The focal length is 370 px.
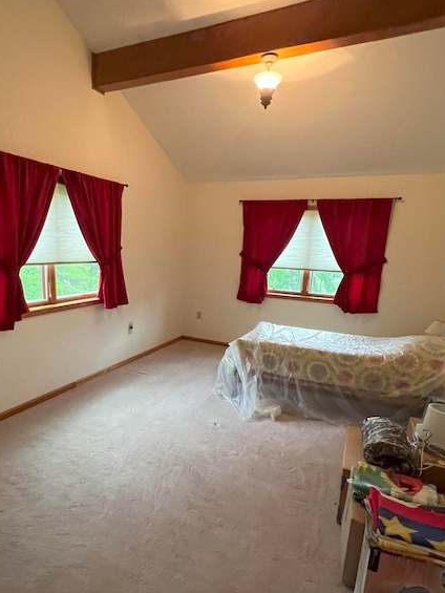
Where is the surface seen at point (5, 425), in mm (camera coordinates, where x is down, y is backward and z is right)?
(991, -2636, -1659)

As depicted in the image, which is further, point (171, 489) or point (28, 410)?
point (28, 410)

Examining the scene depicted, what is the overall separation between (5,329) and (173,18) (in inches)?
102

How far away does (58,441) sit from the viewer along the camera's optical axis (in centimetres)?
250

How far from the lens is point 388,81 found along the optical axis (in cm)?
335

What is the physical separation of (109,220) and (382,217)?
119 inches

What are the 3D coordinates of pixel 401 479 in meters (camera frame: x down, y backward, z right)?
(0.83, -1.69, 0.79)

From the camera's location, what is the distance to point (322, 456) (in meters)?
2.63

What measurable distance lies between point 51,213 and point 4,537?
96.7 inches

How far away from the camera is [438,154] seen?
4.11m

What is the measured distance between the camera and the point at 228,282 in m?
5.31

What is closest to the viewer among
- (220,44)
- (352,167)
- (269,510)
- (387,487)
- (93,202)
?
(387,487)

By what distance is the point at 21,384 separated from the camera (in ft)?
9.51

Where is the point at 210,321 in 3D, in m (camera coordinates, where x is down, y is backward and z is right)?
(0.39, -5.45, -0.20)

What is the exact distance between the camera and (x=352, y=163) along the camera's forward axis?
4.44 m

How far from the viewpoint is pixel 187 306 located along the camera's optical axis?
5.56 meters

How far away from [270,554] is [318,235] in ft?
12.5

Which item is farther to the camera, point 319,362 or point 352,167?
point 352,167

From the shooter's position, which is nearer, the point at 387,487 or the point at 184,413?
the point at 387,487

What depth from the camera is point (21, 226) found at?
274cm

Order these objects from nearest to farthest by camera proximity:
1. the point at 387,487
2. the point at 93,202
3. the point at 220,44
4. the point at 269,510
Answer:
1. the point at 387,487
2. the point at 269,510
3. the point at 220,44
4. the point at 93,202

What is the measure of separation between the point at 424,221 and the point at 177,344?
10.9 ft

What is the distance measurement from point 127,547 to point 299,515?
93cm
